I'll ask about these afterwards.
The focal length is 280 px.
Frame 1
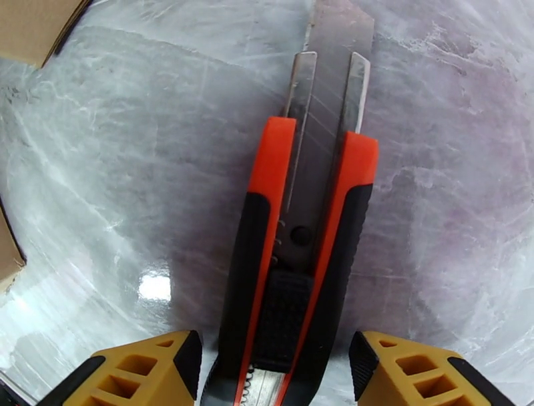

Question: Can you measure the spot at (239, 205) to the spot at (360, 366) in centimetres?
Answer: Approx. 6.7 cm.

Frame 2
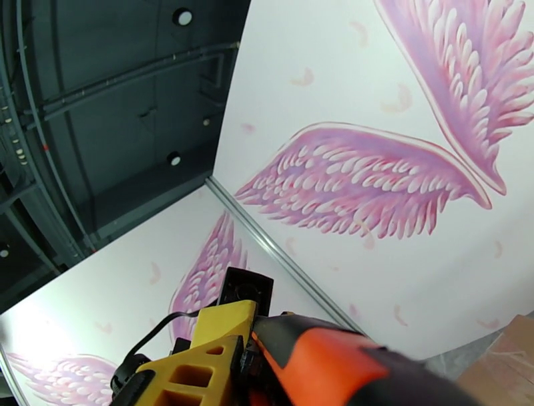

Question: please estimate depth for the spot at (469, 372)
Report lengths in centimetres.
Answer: Approx. 23.4 cm.

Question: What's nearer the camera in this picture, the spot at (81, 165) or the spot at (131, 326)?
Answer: The spot at (131, 326).

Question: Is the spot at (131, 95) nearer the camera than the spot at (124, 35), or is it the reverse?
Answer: The spot at (124, 35).

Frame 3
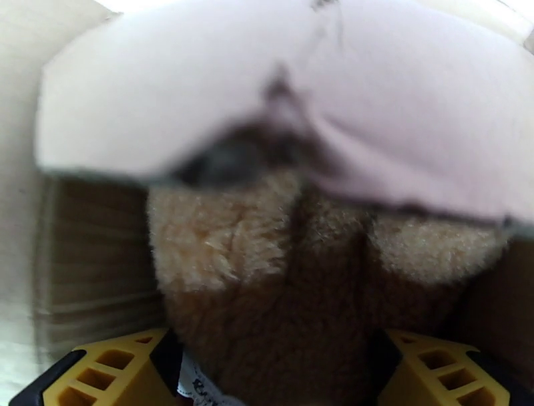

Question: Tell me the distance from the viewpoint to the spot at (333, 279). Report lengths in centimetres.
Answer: Approx. 7.9 cm.

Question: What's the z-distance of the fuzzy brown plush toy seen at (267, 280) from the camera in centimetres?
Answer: Approx. 7.4 cm.

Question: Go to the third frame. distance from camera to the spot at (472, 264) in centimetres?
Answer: Approx. 6.5 cm.

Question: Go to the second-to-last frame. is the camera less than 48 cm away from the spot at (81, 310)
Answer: No.

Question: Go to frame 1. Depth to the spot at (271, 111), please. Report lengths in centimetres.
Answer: Approx. 7.5 cm.

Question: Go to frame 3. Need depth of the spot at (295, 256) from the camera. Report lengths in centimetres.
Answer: Approx. 7.6 cm.

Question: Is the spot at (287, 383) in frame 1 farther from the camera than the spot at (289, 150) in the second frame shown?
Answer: No.

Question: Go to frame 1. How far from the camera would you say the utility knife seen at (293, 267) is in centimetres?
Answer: Approx. 7.2 cm.

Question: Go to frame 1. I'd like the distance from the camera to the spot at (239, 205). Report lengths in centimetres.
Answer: Approx. 8.1 cm.

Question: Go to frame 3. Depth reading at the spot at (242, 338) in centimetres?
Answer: Approx. 7.8 cm.

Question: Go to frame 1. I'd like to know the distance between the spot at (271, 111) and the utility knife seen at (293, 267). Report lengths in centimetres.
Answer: Approx. 4.2 cm.

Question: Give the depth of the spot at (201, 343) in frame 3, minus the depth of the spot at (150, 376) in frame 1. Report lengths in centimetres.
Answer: 2.2 cm.

